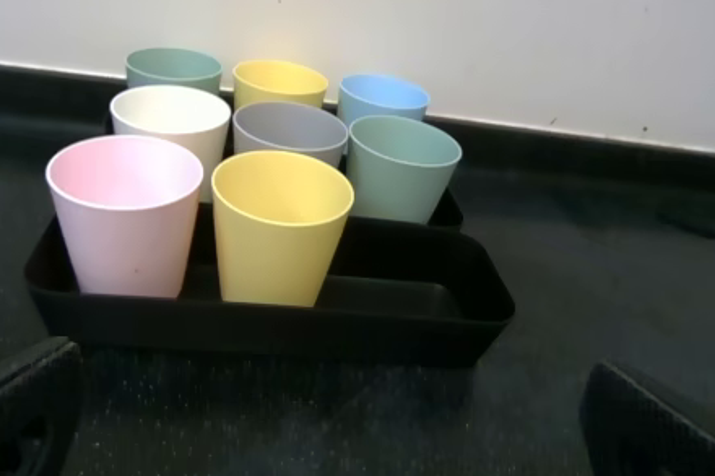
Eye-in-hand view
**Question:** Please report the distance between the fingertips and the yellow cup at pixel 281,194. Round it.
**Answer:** 8 in

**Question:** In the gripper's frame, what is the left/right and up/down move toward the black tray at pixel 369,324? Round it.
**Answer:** 1 in right / 4 in down

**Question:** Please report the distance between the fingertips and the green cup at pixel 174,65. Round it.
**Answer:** 15 in

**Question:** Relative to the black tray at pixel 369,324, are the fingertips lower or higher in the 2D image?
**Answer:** lower

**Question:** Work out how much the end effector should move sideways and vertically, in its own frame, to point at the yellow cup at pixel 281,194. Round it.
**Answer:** 1 in left / 2 in down

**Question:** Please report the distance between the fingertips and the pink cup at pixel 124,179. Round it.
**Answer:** 9 in

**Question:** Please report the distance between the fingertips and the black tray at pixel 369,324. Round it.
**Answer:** 7 in

